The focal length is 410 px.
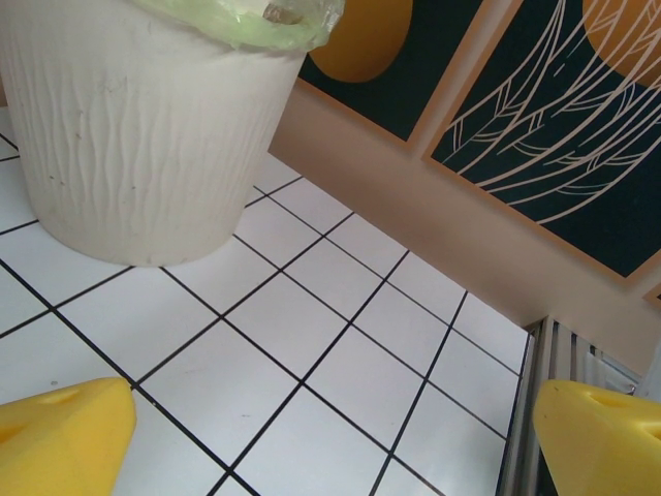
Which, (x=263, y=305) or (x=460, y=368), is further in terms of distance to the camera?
(x=460, y=368)

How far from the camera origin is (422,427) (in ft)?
1.283

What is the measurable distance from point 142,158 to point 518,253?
0.514 meters

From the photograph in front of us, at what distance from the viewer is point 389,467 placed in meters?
0.349

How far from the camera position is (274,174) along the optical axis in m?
0.617

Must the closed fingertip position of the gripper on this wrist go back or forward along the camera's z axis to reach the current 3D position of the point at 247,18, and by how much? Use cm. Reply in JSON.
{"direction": "forward", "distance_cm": 15.7}

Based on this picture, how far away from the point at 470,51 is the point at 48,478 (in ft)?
1.917

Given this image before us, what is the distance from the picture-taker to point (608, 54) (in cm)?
45.4

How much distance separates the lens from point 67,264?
0.378 metres

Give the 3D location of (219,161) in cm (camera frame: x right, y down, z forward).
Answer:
(-9.2, -7.5, 34.5)

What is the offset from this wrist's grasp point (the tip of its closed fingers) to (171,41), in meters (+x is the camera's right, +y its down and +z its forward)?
(-0.099, -0.164, 0.159)

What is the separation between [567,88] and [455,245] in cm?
25.6

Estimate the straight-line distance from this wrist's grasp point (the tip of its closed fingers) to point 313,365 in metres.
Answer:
0.314

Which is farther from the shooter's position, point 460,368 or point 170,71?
point 460,368

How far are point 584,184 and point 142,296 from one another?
0.536 meters

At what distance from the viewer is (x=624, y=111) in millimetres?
468

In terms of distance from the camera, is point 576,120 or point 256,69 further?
point 576,120

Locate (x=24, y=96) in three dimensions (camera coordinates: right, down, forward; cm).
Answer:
(-22.7, -11.5, 30.2)

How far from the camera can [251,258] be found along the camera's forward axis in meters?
0.470

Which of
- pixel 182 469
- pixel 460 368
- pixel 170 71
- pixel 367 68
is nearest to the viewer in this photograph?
pixel 170 71

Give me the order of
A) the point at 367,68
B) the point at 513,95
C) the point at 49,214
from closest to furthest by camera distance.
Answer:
the point at 49,214, the point at 513,95, the point at 367,68

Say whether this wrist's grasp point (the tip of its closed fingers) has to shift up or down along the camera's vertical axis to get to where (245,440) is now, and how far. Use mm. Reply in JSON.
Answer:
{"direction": "down", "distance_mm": 117}

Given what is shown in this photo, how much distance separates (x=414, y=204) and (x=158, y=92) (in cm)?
44.5

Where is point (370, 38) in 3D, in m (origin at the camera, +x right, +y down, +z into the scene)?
(0.059, -0.297, 0.571)

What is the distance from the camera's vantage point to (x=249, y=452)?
1.039ft

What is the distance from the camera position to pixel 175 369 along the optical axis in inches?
13.50

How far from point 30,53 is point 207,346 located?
25.6cm
